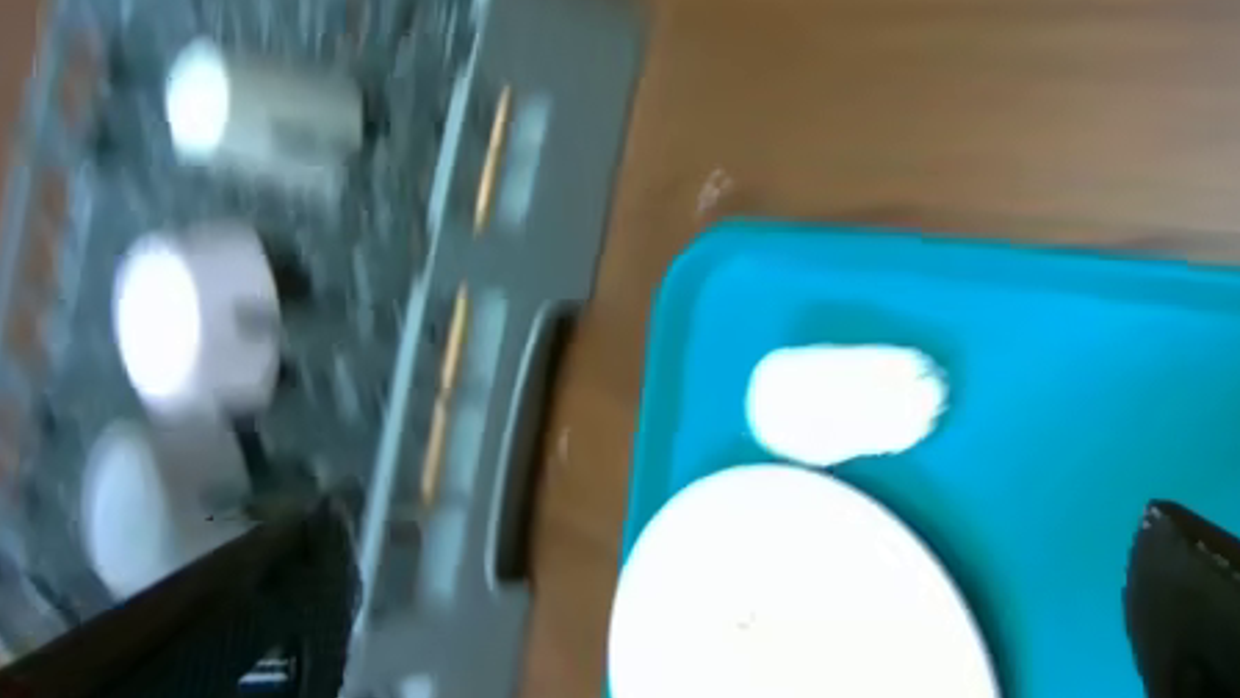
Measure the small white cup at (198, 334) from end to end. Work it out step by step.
True size ≈ 11.0 cm
Edge pixels: (194, 229), (201, 411)
Size in pixels = √((201 - 194)² + (411 - 229)²) = 182 px
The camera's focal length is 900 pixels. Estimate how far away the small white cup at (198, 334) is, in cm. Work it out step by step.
Distance = focal length × true size / size in pixels = 900 × 11.0 / 182 = 54.4 cm
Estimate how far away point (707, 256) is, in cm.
42.5
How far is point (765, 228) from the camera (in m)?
0.409
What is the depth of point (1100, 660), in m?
0.323
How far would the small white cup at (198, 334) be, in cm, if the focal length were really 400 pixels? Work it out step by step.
Distance = focal length × true size / size in pixels = 400 × 11.0 / 182 = 24.2 cm
